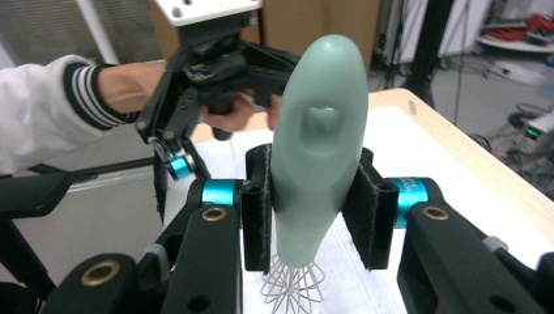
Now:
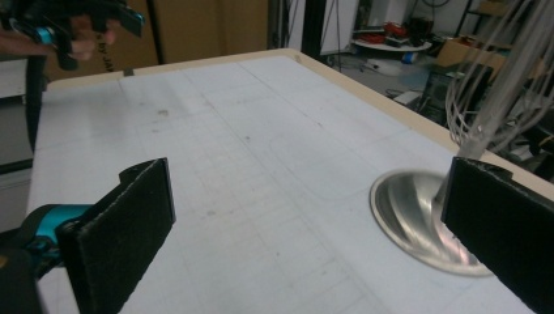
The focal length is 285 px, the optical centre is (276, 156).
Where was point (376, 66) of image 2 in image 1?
[507, 70]
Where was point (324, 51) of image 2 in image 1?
[443, 52]
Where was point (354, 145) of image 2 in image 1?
hidden
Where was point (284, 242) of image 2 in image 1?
out of view
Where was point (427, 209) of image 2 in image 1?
out of view
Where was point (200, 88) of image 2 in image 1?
hidden
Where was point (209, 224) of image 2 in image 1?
out of view
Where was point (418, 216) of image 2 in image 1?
out of view
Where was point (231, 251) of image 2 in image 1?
out of view
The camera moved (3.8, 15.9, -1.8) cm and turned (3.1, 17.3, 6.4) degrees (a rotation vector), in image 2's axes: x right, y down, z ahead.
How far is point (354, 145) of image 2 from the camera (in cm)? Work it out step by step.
Same point in image 1: hidden, so can't triangulate
Depth ≈ 41.1 cm
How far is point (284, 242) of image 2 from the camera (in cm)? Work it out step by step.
Same point in image 1: out of view, so can't triangulate
Depth ≈ 27.4 cm
